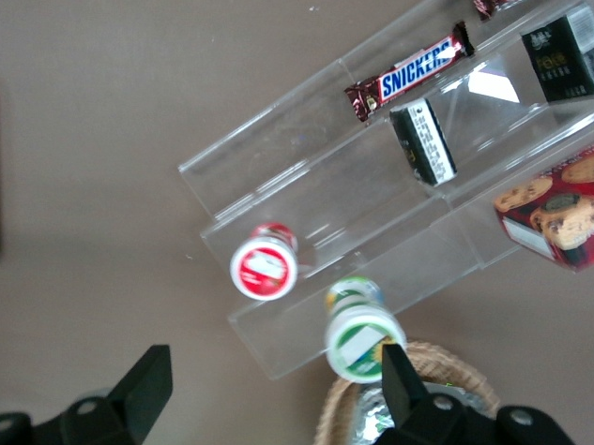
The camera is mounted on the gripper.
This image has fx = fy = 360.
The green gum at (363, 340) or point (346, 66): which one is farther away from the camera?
point (346, 66)
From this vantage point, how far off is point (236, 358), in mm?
around 524mm
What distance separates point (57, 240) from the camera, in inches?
around 19.5in
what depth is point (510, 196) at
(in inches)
around 11.9in
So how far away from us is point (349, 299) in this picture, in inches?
around 11.3in
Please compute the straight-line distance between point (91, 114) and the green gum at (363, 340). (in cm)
around 42.8cm
